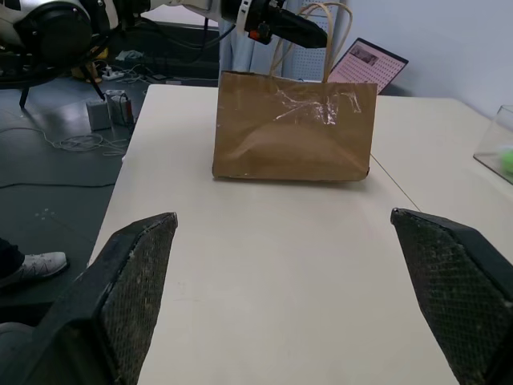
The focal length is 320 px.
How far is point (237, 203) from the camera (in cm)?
36.1
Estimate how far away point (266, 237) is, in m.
0.32
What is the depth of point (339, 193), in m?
0.40
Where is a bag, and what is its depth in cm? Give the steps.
Pixel: (284, 128)
Edges: (219, 97), (375, 105)
Size in the image = √((375 - 219)² + (105 - 97)²) = 156 px
True size ≈ 19.4 cm
Distance from the camera = focal length · true size / size in the image = 320 · 19.4 / 156 = 39.8 cm
